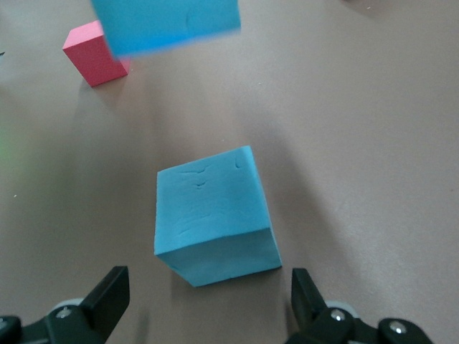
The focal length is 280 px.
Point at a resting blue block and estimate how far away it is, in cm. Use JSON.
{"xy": [214, 236], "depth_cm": 14.6}
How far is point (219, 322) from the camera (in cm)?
17.6
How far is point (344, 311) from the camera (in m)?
0.104
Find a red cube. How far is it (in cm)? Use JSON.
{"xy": [84, 46], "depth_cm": 35.7}
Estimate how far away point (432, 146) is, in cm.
21.2
